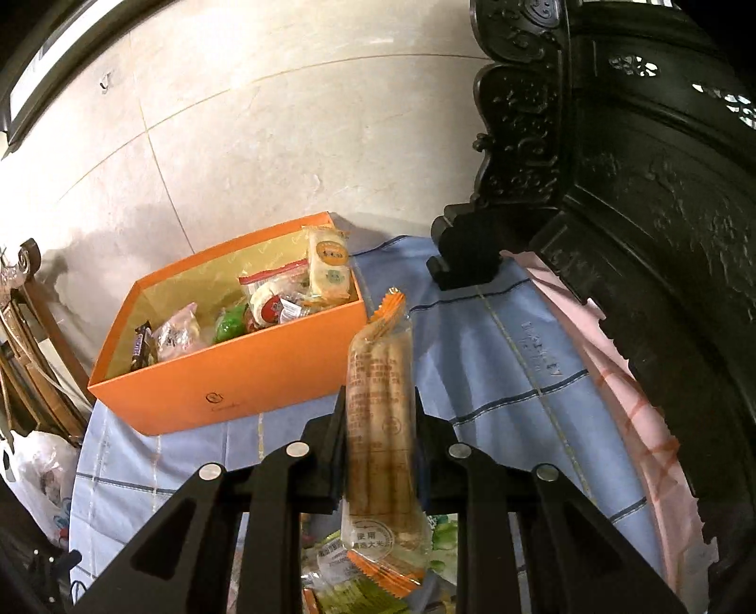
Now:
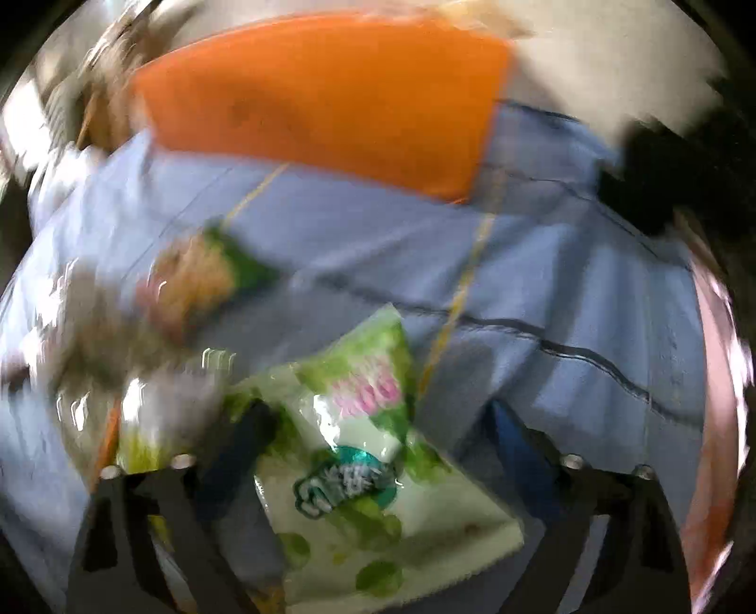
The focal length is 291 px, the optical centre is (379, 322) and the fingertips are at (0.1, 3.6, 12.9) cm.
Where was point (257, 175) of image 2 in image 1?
[254, 425]
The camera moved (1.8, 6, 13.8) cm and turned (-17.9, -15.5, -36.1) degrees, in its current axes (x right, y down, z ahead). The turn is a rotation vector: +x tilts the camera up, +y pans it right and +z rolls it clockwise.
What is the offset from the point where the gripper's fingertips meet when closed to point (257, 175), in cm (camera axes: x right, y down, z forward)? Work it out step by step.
In image 1: (254, 425)
Lens distortion: too large to triangulate
Depth by eye ≈ 19.2 cm
Right of the camera ≈ -9.5 cm
Down from the camera ≈ -11.5 cm
From the fingertips = (right, down, depth) - fingertips = (-9.5, -11.5, 19.2) - (0.1, 3.6, 12.9) = (-9.6, -15.1, 6.3) cm
Would closing now pinch that exact spot? no
